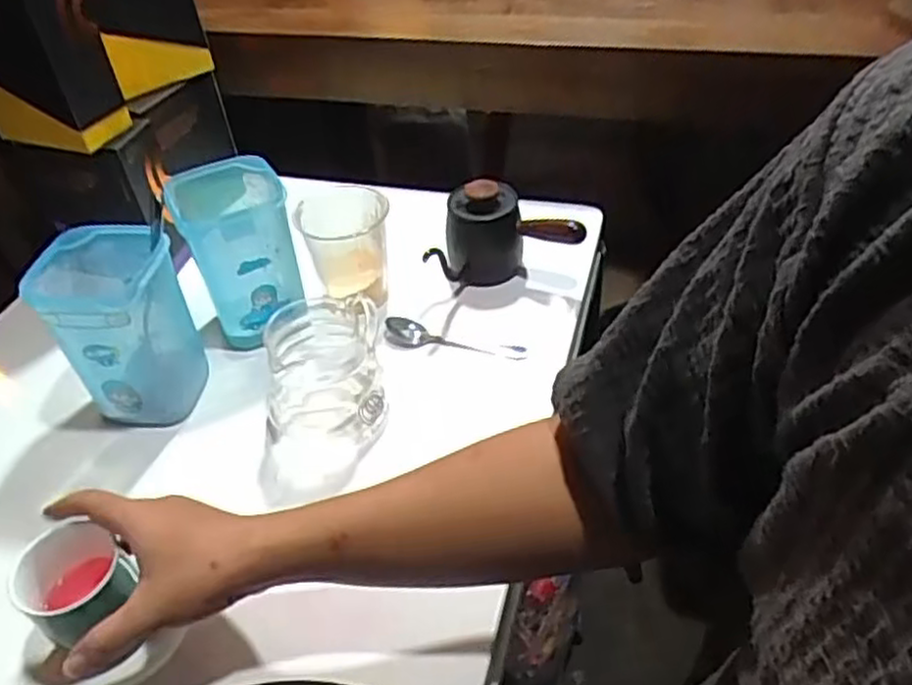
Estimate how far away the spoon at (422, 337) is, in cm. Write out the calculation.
Edge pixels: (384, 323), (526, 357)
Actual size across the view ≈ 13.8 cm
Size in pixels = sqrt((526 - 384)^2 + (357 - 323)^2) = 146 px
Focal length ≈ 740 px
Depth = focal length * actual size / size in pixels = 740 * 13.8 / 146 = 69.9 cm
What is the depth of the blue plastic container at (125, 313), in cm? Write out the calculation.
Edge pixels: (118, 224), (118, 422)
Actual size across the view ≈ 17.0 cm
Size in pixels = 422 - 224 = 198 px
Depth = focal length * actual size / size in pixels = 740 * 17.0 / 198 = 63.5 cm
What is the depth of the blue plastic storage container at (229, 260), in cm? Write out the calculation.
Edge pixels: (183, 172), (261, 346)
Actual size across the view ≈ 18.1 cm
Size in pixels = sqrt((261 - 183)^2 + (346 - 172)^2) = 191 px
Depth = focal length * actual size / size in pixels = 740 * 18.1 / 191 = 70.1 cm
